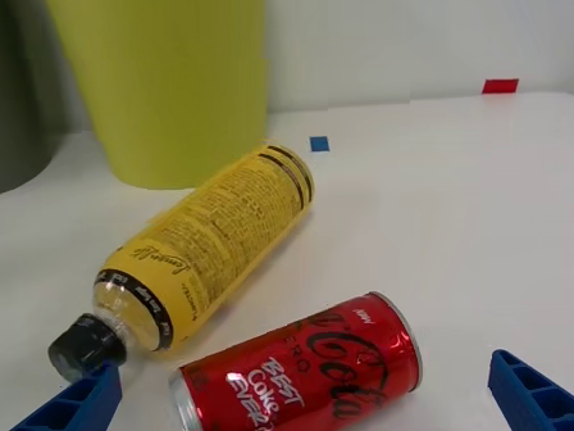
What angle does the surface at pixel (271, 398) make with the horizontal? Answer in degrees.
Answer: 37
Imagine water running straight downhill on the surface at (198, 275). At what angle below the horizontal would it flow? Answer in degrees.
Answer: 62
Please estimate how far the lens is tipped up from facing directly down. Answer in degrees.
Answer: 58
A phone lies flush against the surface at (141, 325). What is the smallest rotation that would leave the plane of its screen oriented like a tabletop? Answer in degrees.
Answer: 79
